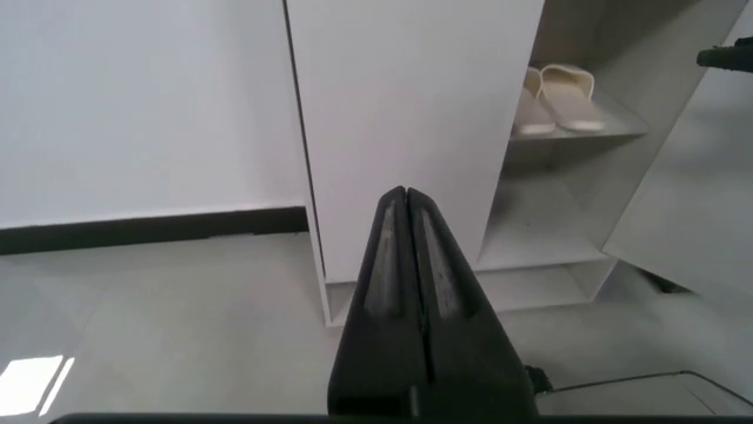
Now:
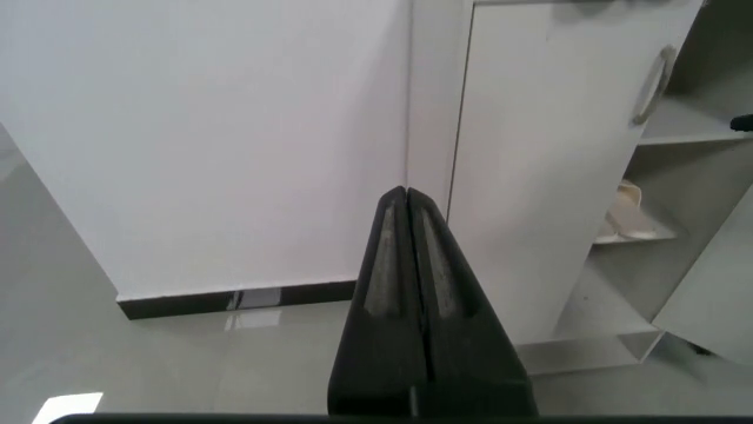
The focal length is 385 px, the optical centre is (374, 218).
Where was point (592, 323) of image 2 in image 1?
[530, 250]
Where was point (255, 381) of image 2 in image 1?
[123, 324]
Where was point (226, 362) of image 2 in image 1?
[92, 304]
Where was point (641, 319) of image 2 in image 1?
[591, 246]
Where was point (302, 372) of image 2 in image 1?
[182, 314]
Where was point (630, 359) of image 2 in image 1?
[578, 295]
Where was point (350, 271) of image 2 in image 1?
[250, 198]
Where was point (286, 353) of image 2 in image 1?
[167, 294]
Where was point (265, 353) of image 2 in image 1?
[141, 294]
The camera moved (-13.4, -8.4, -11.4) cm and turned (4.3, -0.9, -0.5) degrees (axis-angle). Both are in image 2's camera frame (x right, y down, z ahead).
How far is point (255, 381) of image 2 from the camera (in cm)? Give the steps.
In image 1: (123, 324)
Lens distortion: small
With the camera's turn undone = (123, 324) rotated by (-4.3, 0.9, 0.5) degrees = (125, 352)
Disparity in x = 125 − 255 = -130 px
Pixels from centre = 125 − 374 = -249 px
Depth = (focal length × move right − pixels from centre × move ahead) / disparity = (385 × (-13.4) − (-249) × (-11.4)) / (-130) = (-5159 − 2838.6) / (-130) = -7997.6 / (-130) = 61.5 cm
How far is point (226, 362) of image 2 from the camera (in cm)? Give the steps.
In image 1: (92, 304)
Lens distortion: small
With the camera's turn undone = (92, 304) rotated by (-4.3, 0.9, 0.5) degrees = (95, 331)
Disparity in x = 95 − 226 = -131 px
Pixels from centre = 95 − 374 = -279 px
Depth = (focal length × move right − pixels from centre × move ahead) / disparity = (385 × (-13.4) − (-279) × (-11.4)) / (-131) = (-5159 − 3180.6) / (-131) = -8339.6 / (-131) = 63.7 cm
